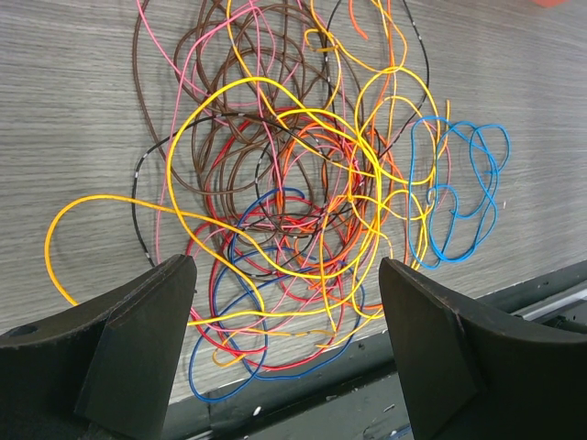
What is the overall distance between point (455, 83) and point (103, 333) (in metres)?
0.360

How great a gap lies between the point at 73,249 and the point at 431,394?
0.186 m

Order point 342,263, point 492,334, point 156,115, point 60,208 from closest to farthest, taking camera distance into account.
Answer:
1. point 492,334
2. point 60,208
3. point 156,115
4. point 342,263

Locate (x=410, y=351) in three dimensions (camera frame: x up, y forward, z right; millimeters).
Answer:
(-40, 110, 36)

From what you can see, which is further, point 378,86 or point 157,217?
point 378,86

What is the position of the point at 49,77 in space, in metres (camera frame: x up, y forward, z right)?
(0.074, 0.181, -0.125)

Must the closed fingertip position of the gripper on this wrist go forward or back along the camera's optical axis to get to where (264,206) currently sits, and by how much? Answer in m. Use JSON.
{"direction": "forward", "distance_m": 0.095}

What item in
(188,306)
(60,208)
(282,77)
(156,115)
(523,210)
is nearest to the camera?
(188,306)

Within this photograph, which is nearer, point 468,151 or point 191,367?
point 191,367

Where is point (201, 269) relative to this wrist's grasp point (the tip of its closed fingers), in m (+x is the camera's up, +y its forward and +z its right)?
(-0.012, 0.079, -0.055)

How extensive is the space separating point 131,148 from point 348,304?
0.629 feet

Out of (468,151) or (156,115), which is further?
(468,151)

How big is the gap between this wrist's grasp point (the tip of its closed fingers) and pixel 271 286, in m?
0.108

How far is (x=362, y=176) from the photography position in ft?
0.894

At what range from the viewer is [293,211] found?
0.257m

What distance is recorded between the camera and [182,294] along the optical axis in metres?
0.131

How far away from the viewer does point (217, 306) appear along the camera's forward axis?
0.772 ft

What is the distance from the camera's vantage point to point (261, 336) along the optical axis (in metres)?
0.253

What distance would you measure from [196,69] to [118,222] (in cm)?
10.2

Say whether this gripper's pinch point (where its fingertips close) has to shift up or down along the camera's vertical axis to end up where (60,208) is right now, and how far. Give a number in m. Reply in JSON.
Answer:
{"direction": "up", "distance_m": 0.025}

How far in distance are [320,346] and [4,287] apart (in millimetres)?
201

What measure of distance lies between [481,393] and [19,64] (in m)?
0.230

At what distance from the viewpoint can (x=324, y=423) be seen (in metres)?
0.287

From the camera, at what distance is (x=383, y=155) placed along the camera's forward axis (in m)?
0.292

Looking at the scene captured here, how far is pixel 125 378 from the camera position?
87mm

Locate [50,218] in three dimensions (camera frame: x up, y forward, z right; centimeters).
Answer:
(0.2, 18.6, -12.7)

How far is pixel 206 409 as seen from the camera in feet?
0.819
